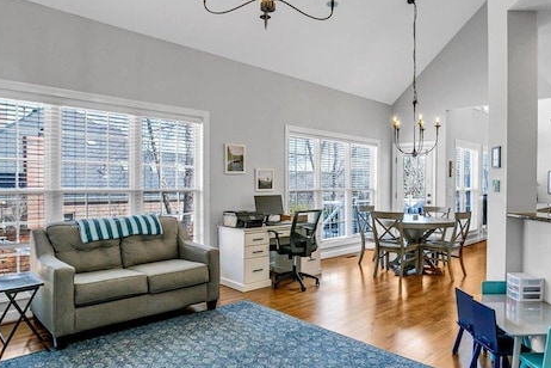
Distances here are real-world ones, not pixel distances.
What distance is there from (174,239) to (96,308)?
4.00 feet

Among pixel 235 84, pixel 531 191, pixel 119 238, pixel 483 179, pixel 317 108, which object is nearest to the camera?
pixel 531 191

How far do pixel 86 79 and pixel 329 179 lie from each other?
4.00 meters

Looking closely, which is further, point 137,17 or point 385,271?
point 385,271

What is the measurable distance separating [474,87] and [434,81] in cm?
73

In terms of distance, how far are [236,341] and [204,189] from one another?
2.29m

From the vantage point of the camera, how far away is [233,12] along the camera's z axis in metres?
4.68

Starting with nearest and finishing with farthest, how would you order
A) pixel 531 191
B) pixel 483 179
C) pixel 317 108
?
pixel 531 191, pixel 317 108, pixel 483 179

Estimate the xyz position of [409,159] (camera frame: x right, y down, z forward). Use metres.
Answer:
(2.66, -0.48, 7.61)

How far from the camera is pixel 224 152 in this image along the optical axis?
211 inches

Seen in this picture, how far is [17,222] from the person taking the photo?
3.99 metres

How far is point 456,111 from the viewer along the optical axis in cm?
742

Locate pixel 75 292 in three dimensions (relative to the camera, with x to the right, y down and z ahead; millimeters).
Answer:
(-1599, 871, 3352)

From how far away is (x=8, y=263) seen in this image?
156 inches

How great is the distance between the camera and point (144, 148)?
15.6 feet

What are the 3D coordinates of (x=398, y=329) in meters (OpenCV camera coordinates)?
(1.12, 1.31, 3.49)

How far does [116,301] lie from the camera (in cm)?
355

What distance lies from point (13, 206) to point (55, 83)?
1245mm

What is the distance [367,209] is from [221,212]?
7.89ft

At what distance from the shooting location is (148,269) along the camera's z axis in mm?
3948

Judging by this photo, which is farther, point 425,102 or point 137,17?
point 425,102

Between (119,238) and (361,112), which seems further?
(361,112)

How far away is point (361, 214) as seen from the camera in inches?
244
